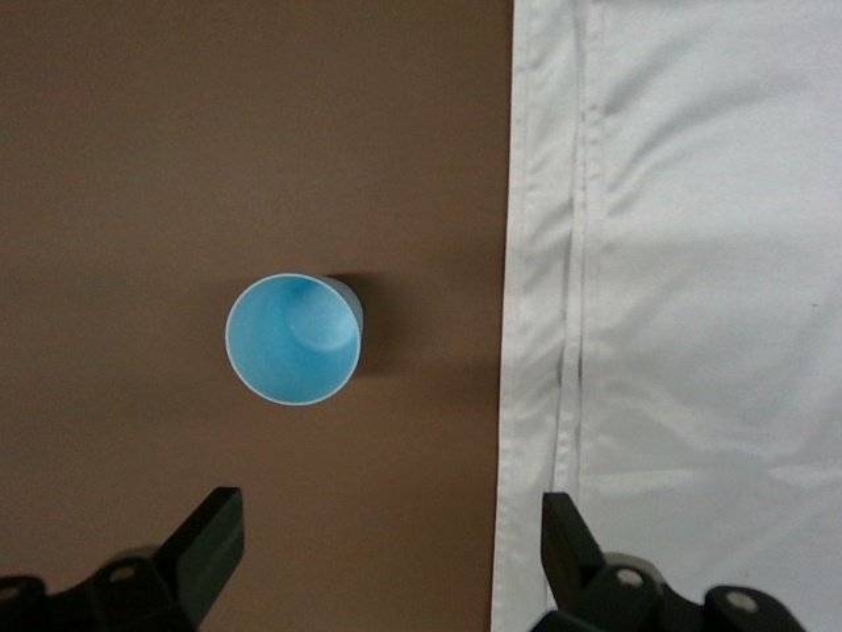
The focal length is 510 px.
- the layered cloth seen at (684,303) horizontal side vs hand: right
- jaw alignment to the blue cup seen at (292,337): 0.085 m left; 0.033 m up
- the blue cup seen at (292,337) observed depth: 0.365 m
